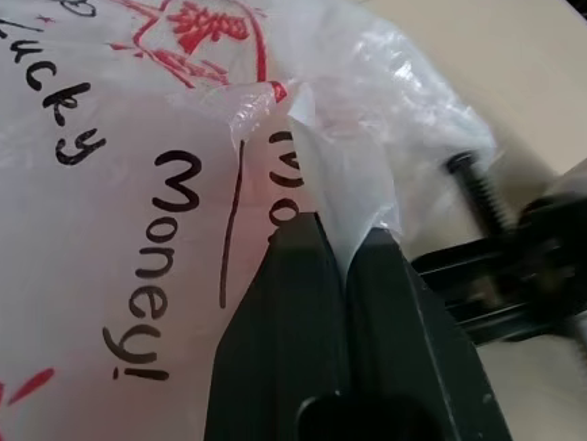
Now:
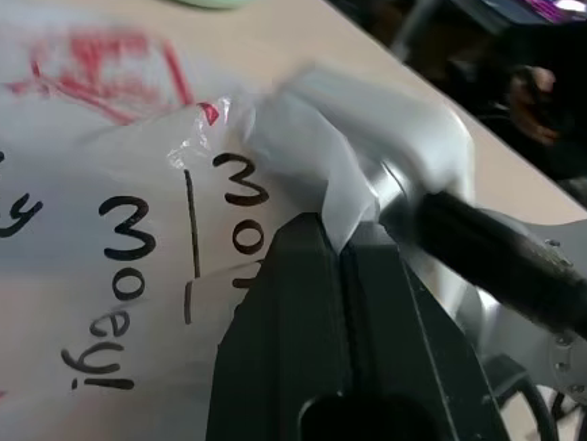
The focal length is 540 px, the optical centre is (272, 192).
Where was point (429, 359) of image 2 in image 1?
on the gripper
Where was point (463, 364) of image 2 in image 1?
on the gripper
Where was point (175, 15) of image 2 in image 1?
out of view
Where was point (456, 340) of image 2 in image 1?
on the gripper
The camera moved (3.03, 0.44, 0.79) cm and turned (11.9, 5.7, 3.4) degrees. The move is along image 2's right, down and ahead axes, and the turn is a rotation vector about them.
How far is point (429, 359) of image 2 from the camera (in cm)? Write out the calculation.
In image 1: it moves with the camera, so can't triangulate
Depth by eye ≈ 6.1 cm
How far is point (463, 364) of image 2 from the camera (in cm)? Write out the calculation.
In image 1: it moves with the camera, so can't triangulate
Depth by eye ≈ 6.2 cm
